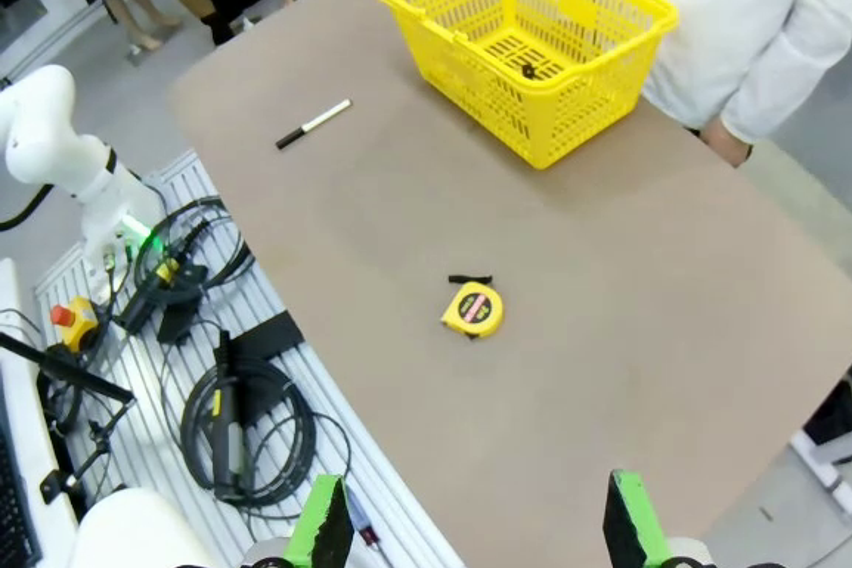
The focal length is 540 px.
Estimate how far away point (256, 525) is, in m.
0.78
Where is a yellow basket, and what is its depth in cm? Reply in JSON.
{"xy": [539, 46], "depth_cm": 78.2}
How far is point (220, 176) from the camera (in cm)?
85.8
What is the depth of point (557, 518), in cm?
53.1
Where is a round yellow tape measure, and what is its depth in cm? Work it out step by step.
Location: (474, 312)
Opposite edges: (471, 337), (474, 278)
Size in the image = √((474 - 471)² + (337 - 278)²) = 59 px
Actual size ≈ 7.1 cm
Depth = focal length · actual size / size in the image = 540 · 7.1 / 59 = 65.0 cm
